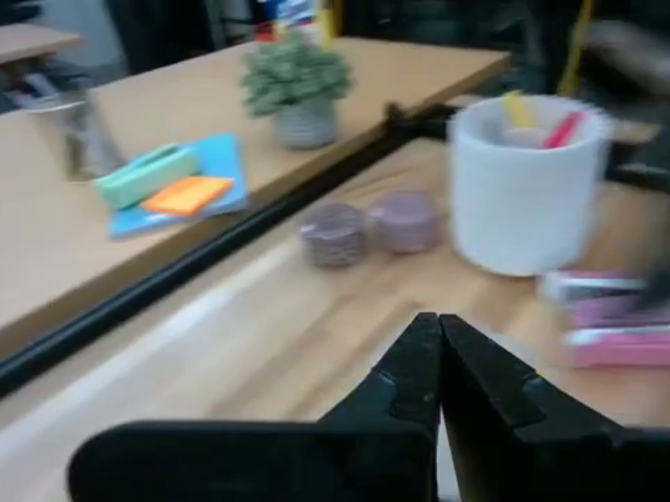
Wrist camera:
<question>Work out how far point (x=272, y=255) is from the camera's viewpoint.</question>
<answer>46.1 cm</answer>
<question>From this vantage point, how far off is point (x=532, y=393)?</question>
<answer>6.3 cm</answer>
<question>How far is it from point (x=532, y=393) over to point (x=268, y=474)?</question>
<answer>4.3 cm</answer>
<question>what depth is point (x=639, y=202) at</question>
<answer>44.5 cm</answer>
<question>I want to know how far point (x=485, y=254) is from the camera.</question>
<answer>37.9 cm</answer>
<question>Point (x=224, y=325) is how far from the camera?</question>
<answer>39.0 cm</answer>
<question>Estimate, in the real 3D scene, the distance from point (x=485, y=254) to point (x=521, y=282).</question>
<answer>4.0 cm</answer>
